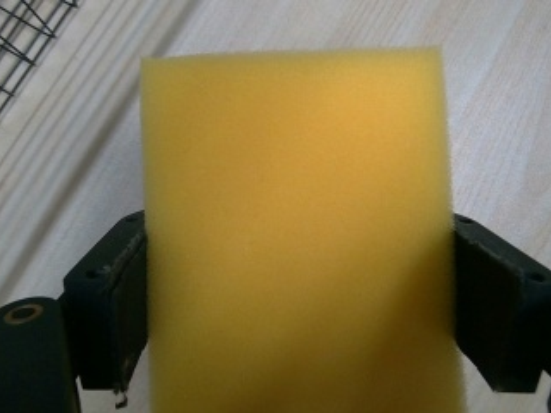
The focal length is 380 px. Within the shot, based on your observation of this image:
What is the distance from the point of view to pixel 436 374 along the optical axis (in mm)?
83

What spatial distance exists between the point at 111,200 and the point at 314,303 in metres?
0.089

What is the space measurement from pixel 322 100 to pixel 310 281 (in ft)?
0.122

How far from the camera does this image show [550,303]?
67 mm

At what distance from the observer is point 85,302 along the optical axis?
0.210ft

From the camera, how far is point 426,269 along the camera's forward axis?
82 millimetres

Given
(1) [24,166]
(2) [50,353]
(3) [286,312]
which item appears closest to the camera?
(2) [50,353]

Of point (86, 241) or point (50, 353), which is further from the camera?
point (86, 241)

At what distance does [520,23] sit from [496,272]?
0.125 metres

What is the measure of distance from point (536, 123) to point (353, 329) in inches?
4.78

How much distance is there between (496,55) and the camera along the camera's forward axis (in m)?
0.147

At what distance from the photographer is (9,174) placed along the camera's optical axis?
0.129 m

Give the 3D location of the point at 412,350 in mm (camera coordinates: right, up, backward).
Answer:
(29, -31, -82)

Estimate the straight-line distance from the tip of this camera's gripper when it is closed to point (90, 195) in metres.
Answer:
0.074

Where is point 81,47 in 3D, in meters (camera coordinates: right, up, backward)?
(-0.072, 0.059, -0.134)

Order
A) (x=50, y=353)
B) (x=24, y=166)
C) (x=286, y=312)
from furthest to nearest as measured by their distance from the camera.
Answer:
(x=24, y=166) → (x=286, y=312) → (x=50, y=353)

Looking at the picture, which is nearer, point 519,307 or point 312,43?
point 519,307

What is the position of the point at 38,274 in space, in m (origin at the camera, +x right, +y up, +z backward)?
(-0.084, -0.024, -0.128)

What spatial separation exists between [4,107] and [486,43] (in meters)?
0.182

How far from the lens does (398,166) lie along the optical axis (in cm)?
7.9

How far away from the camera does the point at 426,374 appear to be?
0.083 meters

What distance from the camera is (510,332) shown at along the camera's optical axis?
0.069 metres

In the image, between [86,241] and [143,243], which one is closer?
[143,243]

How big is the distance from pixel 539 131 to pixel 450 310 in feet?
0.334

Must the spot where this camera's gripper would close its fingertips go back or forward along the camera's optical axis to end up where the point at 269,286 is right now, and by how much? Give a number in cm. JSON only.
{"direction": "back", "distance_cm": 3.6}

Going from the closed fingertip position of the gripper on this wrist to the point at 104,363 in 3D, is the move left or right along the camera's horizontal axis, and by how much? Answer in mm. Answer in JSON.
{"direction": "left", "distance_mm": 36}

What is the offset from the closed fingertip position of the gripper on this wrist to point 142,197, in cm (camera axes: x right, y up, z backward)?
(-5.3, 1.1, -1.9)
